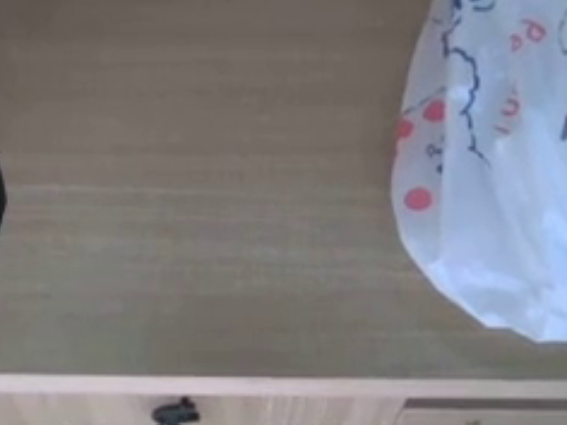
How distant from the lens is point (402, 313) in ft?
1.59

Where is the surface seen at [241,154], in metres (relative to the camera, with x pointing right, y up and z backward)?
(-0.031, 0.038, -0.543)

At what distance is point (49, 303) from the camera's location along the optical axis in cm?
47.0

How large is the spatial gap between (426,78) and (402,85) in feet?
0.16

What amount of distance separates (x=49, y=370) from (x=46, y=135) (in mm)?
173

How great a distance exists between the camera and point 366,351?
46.9 centimetres

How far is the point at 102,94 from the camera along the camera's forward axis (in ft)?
1.85

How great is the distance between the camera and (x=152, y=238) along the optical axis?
0.50 m

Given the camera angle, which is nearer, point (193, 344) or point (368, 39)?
point (193, 344)

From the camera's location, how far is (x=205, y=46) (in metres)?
0.60

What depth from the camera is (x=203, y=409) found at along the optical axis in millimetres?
515

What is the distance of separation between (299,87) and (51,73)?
180mm

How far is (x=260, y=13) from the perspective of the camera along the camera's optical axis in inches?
24.48

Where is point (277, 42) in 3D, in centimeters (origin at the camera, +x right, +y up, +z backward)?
(-0.7, 12.8, -60.6)

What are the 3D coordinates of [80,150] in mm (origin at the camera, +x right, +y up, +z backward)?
(-139, 42, -536)

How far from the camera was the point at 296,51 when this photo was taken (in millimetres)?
601

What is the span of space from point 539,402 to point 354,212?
0.553ft

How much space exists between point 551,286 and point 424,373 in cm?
8.5

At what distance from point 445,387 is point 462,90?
17.6 cm
